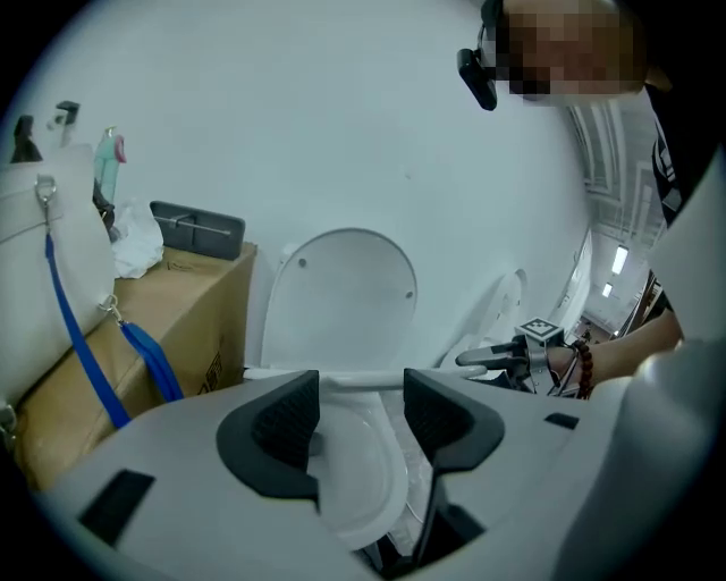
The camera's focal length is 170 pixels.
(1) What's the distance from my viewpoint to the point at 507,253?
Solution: 84.0 centimetres
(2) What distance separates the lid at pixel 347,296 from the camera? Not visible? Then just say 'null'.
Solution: 39.7 centimetres
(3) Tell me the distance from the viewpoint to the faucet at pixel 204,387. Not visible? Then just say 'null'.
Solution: null
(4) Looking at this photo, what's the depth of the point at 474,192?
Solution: 63.3 centimetres
